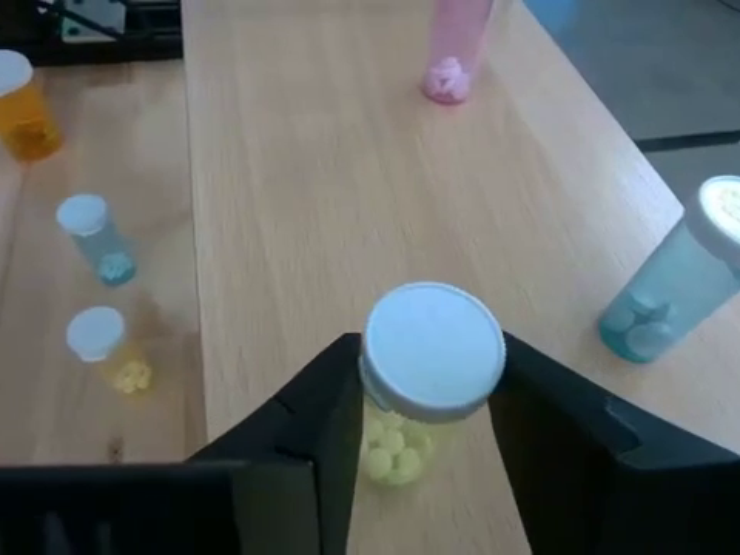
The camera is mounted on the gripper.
Q1. Would you say the pink bottle @ [454, 48] sits under 41 centimetres away from the camera?
A: Yes
B: No
A1. A

Q2. Tell me the distance between the camera and the yellow bottle @ [415, 387].
A: 30.6 centimetres
B: 16.2 centimetres
C: 8.5 centimetres
A2. C

Q3. What's the extra depth of the surface at [554, 154] beyond the surface at [660, 369]?
A: 3.3 centimetres
B: 5.8 centimetres
A3. B

Q4. Looking at this photo, what's the depth of the blue bottle @ [692, 269]?
A: 6.1 centimetres
B: 4.2 centimetres
C: 12.8 centimetres
D: 8.8 centimetres
A4. C

Q5. Please determine how far apart the surface at [660, 369] and the blue bottle @ [692, 269] are.
A: 19.2 centimetres
B: 9.5 centimetres
C: 4.7 centimetres
A5. C

